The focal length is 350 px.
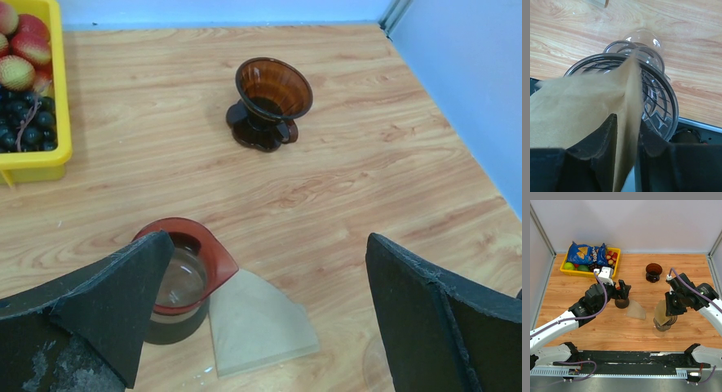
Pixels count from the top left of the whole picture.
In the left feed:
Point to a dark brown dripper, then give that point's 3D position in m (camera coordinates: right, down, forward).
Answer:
(270, 98), at (0.014, -0.142, 0.515)

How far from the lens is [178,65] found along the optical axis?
54.0cm

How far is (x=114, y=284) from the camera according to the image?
0.328 feet

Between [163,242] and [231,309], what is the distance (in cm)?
25.8

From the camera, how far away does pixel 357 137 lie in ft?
1.91

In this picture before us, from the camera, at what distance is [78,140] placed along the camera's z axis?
1.417ft

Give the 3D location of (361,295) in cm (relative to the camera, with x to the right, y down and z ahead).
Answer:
(12.8, 12.6, 44.4)

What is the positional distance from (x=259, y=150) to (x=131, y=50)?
0.798ft

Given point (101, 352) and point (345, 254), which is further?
point (345, 254)

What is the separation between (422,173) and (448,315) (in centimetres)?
55.8

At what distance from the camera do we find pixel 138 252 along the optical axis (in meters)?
0.12

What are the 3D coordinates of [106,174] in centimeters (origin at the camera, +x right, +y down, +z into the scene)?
(-18.4, -2.6, 42.2)

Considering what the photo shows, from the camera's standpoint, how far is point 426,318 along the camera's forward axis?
9.2cm

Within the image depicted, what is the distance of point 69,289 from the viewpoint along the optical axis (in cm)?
8.5

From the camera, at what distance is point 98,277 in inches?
3.66

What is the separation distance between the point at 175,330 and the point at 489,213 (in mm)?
545

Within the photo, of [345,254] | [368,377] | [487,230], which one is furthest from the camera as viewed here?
[487,230]

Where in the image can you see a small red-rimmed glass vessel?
[189, 274]

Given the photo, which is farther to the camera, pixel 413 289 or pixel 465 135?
pixel 465 135
